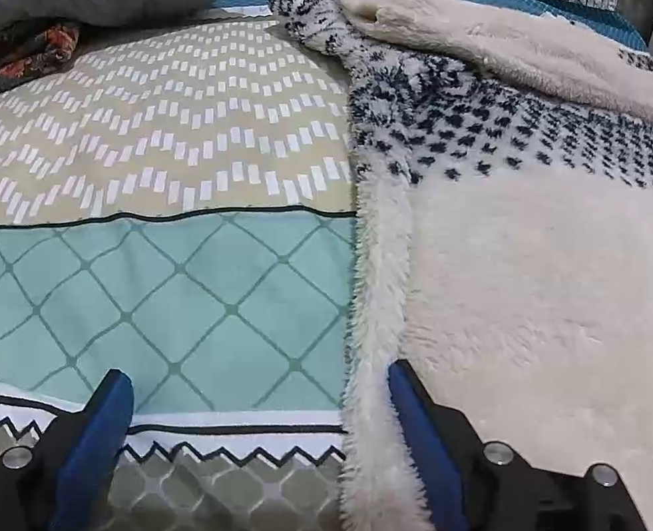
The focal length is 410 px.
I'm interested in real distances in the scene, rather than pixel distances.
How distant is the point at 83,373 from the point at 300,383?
68 mm

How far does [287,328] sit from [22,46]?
320mm

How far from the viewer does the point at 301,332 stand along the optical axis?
130mm

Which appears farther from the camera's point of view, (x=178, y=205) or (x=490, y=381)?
(x=178, y=205)

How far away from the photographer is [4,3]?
190 mm

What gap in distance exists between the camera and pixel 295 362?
0.402 ft

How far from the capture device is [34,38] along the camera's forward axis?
0.232 m

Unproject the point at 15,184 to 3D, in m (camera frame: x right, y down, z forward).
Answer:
(-0.158, -0.043, 0.164)

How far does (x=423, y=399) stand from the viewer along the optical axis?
0.333 feet

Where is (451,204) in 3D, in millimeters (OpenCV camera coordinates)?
(53, -25, 167)

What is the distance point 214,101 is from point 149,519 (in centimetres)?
22.1

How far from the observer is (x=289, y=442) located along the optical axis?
0.345 ft

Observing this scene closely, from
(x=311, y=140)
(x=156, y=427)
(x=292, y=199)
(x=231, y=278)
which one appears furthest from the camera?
(x=311, y=140)

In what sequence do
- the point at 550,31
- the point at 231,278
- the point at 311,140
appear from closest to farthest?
the point at 231,278
the point at 311,140
the point at 550,31

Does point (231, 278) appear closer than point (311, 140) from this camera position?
Yes

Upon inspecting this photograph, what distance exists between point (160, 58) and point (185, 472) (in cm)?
29.7

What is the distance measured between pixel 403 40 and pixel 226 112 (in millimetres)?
117

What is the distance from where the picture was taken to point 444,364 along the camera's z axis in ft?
0.403

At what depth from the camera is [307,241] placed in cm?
15.6

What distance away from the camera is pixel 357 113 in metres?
0.197

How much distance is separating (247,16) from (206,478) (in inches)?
16.25

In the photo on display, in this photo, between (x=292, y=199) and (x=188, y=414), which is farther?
(x=292, y=199)

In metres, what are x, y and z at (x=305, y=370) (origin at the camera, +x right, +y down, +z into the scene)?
(-0.006, 0.032, 0.121)
